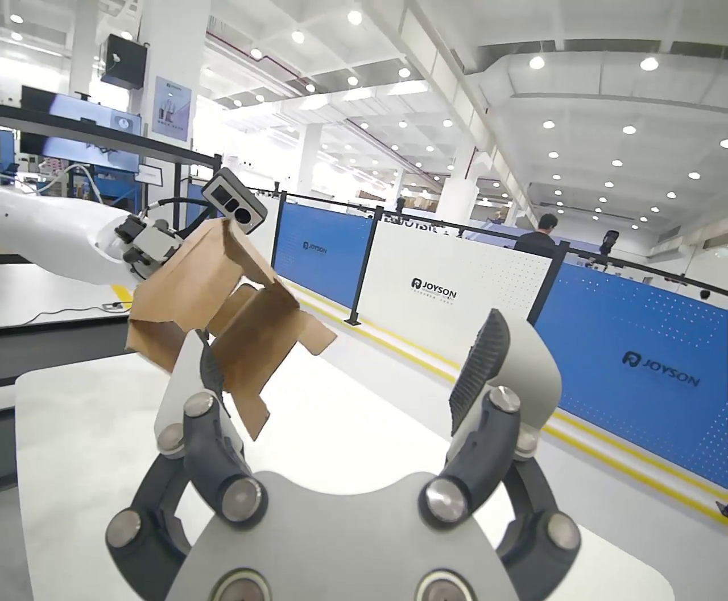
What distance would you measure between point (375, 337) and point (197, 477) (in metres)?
2.320

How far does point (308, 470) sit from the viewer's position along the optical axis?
43.1cm

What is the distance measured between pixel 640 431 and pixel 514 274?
1118 mm

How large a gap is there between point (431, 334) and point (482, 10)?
15.028ft

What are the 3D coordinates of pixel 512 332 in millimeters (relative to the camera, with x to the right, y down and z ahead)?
(48, 11, 84)

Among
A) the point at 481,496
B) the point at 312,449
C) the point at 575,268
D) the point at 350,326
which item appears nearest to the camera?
the point at 481,496

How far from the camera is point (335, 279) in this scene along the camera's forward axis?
2728mm

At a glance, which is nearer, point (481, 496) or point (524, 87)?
point (481, 496)

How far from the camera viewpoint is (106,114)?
3.089 meters

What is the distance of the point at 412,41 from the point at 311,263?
11.772 ft

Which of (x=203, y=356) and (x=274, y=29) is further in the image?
(x=274, y=29)

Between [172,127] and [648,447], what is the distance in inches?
206.11

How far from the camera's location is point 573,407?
1618 millimetres

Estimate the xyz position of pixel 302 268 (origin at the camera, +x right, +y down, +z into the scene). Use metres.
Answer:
(-0.586, -0.303, 2.994)

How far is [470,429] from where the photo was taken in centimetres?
7.3

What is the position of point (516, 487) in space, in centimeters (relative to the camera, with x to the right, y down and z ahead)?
(4.5, 5.3, 7.4)

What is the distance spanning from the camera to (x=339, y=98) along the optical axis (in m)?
5.425

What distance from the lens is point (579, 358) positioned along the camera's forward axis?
1590 millimetres

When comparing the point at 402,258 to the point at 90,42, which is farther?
the point at 90,42

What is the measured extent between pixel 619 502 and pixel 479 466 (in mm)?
1953

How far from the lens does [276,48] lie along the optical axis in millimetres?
4508

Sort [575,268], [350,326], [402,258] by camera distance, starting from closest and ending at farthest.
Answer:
[575,268], [402,258], [350,326]

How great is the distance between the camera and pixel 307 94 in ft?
19.090
